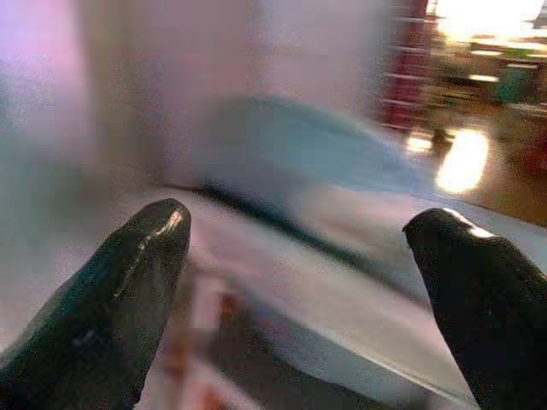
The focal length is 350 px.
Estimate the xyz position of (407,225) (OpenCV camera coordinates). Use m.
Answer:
(0.043, 0.008, 0.107)

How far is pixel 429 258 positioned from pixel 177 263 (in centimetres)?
6.7

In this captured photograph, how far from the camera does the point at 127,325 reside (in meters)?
0.065

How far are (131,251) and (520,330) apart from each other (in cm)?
7.5

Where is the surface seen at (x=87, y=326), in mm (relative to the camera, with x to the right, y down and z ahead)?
(-31, 21, 57)

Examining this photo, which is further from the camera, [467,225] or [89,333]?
[467,225]

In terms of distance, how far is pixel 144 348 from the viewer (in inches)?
2.85

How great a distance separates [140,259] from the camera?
7.0 cm

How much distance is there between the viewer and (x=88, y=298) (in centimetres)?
6.1

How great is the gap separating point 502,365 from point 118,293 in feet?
0.240

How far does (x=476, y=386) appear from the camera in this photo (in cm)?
7.2

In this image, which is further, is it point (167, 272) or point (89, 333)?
point (167, 272)

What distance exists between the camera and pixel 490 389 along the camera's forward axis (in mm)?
68

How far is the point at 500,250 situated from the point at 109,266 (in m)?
0.080

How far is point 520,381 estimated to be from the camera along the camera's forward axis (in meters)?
0.061

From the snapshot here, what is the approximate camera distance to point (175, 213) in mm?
94

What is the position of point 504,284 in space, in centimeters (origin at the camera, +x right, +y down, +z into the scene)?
(4.4, 1.6, 6.4)

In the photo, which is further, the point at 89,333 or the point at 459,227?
the point at 459,227

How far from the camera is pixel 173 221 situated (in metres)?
0.090

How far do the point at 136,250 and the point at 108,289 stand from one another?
0.011 m
